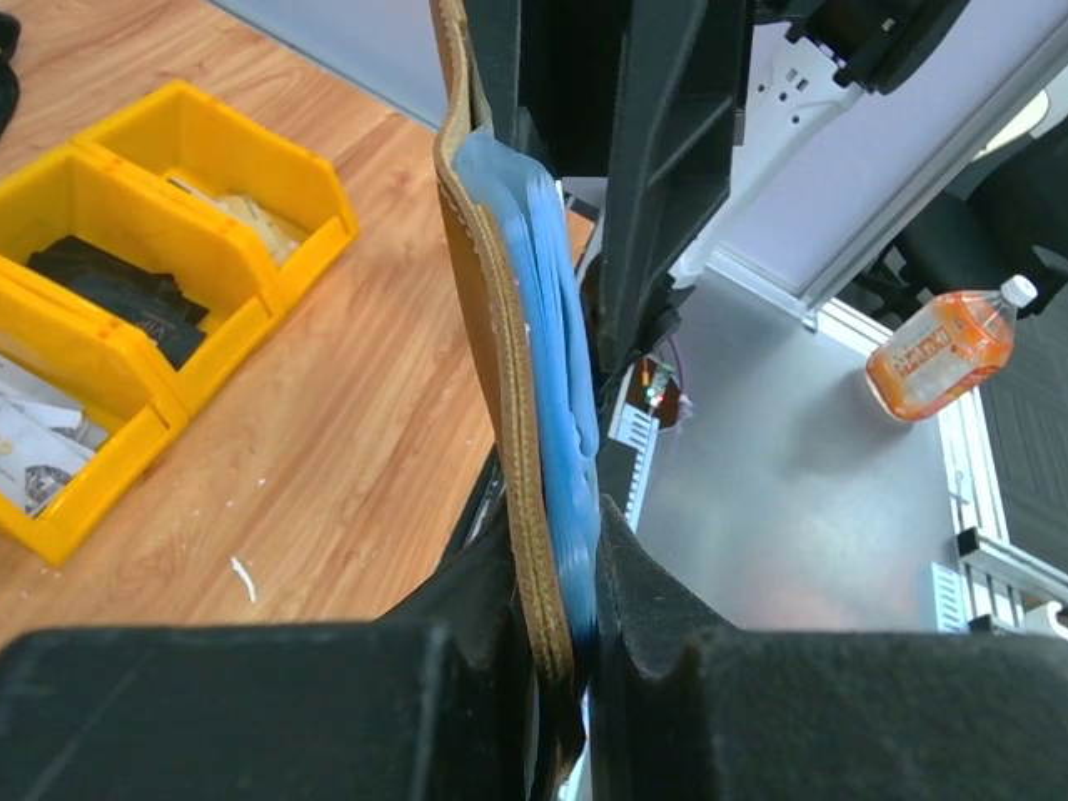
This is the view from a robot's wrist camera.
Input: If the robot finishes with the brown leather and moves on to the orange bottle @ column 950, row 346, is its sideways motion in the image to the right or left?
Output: right
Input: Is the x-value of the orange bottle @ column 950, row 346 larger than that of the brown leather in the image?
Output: yes
